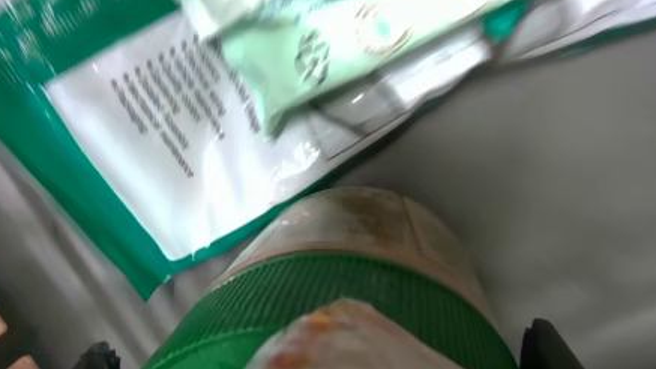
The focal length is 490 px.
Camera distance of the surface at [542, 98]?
That's 5.3 inches.

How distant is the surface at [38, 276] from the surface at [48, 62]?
Approximately 2.6 inches.

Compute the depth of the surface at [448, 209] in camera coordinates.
Estimated at 5.7 inches.

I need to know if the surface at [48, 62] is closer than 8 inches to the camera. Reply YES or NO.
YES

